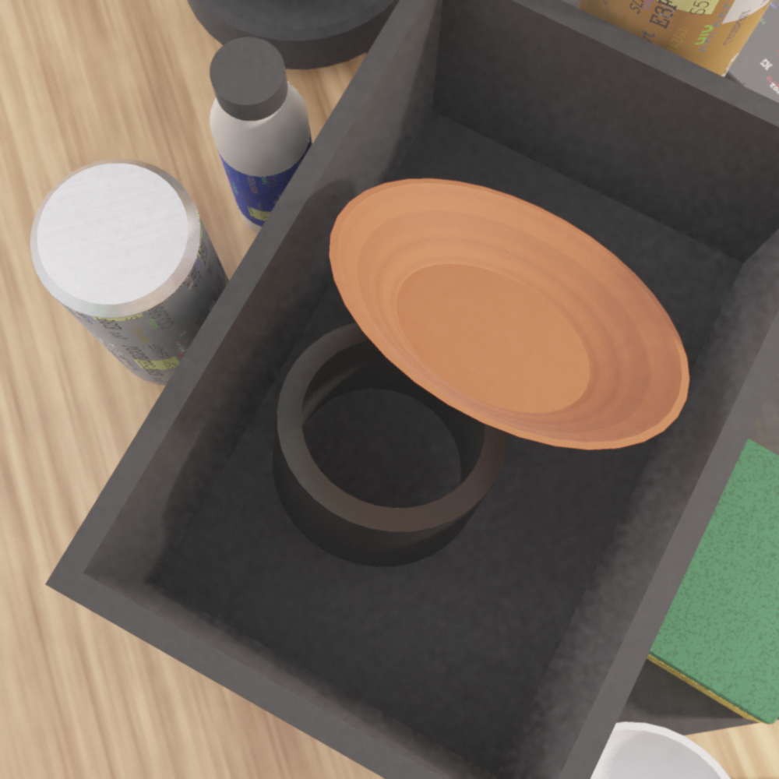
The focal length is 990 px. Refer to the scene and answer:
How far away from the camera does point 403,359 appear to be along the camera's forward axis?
332 millimetres

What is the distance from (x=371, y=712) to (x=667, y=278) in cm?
25.8

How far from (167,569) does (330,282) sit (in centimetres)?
16.2

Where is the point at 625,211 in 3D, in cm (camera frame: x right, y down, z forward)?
(12.2, -9.2, 51.2)

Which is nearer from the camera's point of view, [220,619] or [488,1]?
[488,1]

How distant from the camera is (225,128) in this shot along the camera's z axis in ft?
1.36

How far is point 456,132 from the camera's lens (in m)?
0.52

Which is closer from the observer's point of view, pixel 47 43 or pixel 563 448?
pixel 563 448

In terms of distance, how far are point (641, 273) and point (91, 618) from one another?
319 mm

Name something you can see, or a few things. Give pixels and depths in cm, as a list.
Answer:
- can [128, 262]: 37.8 cm
- bottle [256, 125]: 40.6 cm

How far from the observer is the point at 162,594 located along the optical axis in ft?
1.43

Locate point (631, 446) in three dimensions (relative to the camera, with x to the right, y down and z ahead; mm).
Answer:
(118, 28, 484)

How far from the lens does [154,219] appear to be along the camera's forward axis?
15.05 inches

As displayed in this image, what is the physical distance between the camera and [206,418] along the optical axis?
40.6 centimetres

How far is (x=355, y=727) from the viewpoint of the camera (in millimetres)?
345

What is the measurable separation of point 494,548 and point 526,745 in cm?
9.2

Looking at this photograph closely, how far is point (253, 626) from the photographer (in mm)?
463

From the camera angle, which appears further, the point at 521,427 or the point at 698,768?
the point at 698,768
